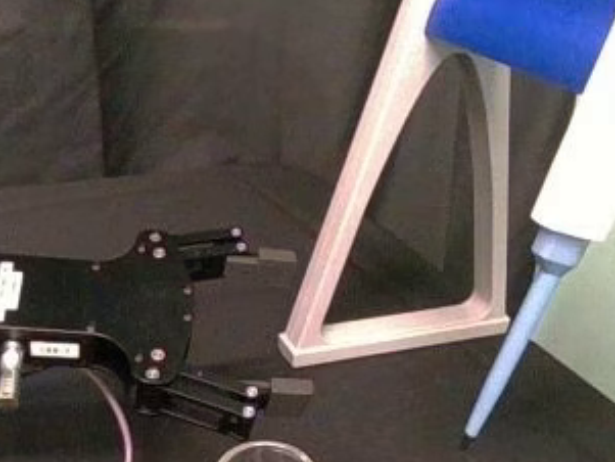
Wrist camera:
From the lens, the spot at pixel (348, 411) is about 48.2cm away.
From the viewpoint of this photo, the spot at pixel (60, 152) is 74.9cm away.
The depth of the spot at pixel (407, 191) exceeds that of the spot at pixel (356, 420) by 43.3cm.
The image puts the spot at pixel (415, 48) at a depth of 46.5cm.
